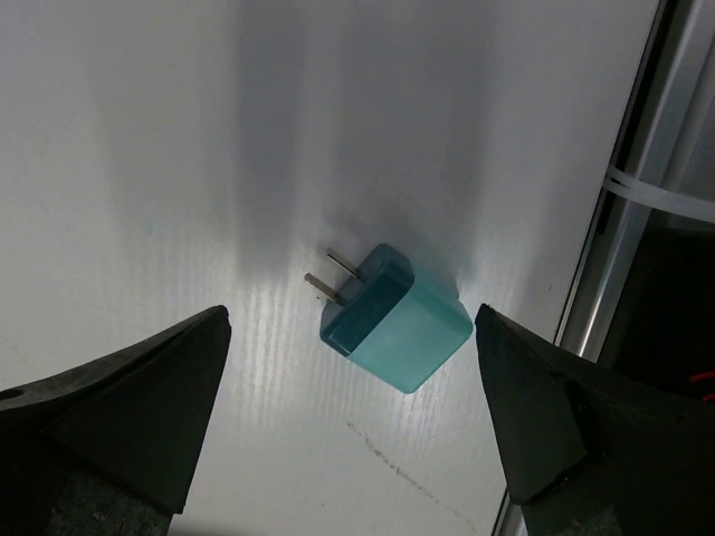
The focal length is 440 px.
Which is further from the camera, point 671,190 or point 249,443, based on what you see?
point 249,443

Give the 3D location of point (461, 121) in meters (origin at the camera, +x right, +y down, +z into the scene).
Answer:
(0.035, -0.053, 0.160)

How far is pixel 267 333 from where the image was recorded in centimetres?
18.9

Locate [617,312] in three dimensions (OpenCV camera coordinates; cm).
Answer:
(10.5, 1.9, 18.2)

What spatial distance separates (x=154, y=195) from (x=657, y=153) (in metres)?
0.189

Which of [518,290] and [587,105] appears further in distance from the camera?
[518,290]

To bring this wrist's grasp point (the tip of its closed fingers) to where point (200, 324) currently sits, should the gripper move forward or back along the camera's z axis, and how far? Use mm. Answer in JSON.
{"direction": "back", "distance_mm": 22}

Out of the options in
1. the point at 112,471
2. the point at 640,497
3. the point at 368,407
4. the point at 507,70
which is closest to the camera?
the point at 640,497

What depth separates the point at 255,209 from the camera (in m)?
0.170

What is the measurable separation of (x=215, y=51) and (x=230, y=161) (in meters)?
0.037

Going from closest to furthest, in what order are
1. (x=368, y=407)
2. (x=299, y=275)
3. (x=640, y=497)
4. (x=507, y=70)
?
(x=640, y=497), (x=507, y=70), (x=299, y=275), (x=368, y=407)

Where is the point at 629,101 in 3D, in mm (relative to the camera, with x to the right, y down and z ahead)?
(96, -60, 159)

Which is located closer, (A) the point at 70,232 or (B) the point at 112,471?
(B) the point at 112,471

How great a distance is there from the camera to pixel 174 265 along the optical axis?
177 millimetres

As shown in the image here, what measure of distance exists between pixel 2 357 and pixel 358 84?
0.192 metres

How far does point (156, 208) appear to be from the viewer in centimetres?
16.9

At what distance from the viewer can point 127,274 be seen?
17.8 cm

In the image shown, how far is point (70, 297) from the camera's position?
18.1 centimetres

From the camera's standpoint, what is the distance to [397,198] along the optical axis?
16.9 cm

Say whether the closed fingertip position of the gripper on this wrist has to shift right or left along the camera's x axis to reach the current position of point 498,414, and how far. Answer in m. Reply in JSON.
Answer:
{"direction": "right", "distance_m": 0.043}

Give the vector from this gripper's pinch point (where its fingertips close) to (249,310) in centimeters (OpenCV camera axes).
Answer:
(-4.4, 0.1, 3.5)

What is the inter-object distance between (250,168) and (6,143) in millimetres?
90

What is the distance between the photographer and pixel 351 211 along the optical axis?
0.560ft

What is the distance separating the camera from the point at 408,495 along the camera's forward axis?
0.222m

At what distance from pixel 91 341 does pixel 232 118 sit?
116 millimetres

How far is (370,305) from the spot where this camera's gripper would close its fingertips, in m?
0.009

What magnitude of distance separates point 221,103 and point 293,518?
20.3 cm
